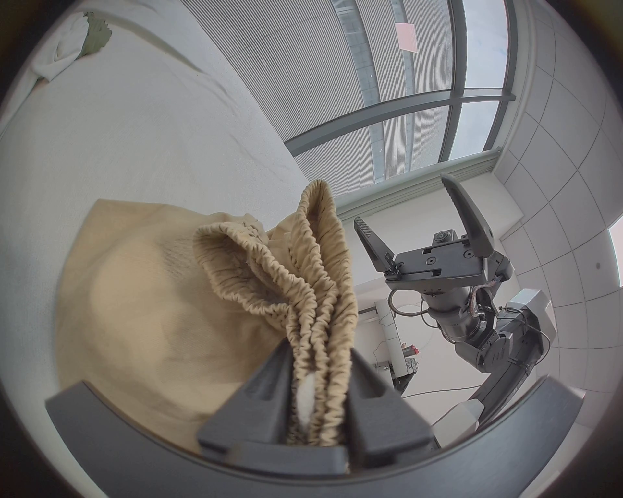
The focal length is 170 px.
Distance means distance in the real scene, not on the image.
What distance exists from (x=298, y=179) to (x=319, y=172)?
1.867 feet

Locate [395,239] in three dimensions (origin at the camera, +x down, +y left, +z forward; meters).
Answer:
(-0.114, -0.974, 1.806)

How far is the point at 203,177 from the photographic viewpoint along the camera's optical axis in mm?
247

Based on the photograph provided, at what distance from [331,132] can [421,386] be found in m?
3.100

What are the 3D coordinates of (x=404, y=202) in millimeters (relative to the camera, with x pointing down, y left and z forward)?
(-577, -1137, 1851)

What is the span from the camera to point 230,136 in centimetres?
36.5

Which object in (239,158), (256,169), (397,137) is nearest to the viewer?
(239,158)

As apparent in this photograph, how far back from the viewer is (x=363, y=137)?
1240 millimetres

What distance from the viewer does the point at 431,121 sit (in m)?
1.118

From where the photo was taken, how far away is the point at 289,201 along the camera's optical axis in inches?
27.04

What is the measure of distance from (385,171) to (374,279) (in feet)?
3.943

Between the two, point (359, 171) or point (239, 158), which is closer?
point (239, 158)

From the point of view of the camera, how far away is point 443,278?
5.13 inches

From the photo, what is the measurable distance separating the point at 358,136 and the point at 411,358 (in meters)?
2.494

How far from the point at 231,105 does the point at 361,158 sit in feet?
4.334

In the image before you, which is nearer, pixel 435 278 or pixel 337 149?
pixel 435 278

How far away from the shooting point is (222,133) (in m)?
0.334

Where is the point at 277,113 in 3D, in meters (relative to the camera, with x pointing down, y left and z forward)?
(-0.980, 0.239, 0.992)

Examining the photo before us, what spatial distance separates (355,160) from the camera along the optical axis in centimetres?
144.6

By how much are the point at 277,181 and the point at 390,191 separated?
1.457m

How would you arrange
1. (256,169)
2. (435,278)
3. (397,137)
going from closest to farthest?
(435,278) → (256,169) → (397,137)

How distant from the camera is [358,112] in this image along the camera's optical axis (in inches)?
41.29
